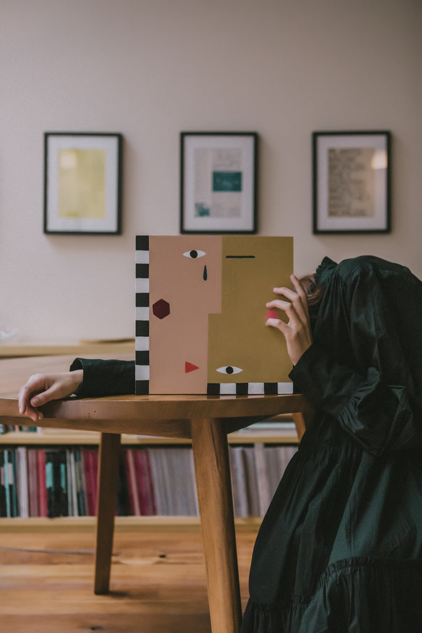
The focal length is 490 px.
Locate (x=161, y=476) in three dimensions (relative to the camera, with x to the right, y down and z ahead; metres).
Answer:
(-0.19, 0.62, 1.88)

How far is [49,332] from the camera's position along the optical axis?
2.09 meters

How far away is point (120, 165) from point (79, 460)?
1217mm

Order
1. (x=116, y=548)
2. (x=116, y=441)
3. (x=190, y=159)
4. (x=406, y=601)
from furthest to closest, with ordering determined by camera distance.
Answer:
(x=190, y=159) → (x=116, y=548) → (x=116, y=441) → (x=406, y=601)

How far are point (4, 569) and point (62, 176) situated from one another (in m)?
1.51

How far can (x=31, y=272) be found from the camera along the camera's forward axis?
6.88ft

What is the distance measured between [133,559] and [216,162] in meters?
1.56

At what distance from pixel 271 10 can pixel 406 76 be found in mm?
642

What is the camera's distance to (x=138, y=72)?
2.07m

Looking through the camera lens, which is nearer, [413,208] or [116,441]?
[116,441]

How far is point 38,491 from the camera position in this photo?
188 centimetres

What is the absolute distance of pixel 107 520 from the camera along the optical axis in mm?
1363

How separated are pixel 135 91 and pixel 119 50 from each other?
19cm

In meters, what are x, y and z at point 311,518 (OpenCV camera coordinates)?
(0.17, 0.33, 0.80)

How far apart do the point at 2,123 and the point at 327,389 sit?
1.94m

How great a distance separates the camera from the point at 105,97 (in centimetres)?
207

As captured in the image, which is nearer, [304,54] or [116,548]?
[116,548]

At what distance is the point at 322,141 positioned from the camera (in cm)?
207

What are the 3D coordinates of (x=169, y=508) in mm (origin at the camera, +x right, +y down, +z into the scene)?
(-163, 748, 1893)

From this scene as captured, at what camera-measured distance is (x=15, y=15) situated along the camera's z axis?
2.08m

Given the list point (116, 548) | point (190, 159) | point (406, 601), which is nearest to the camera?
point (406, 601)

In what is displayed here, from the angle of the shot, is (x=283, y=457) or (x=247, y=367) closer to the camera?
(x=247, y=367)

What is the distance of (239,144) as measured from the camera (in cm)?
206
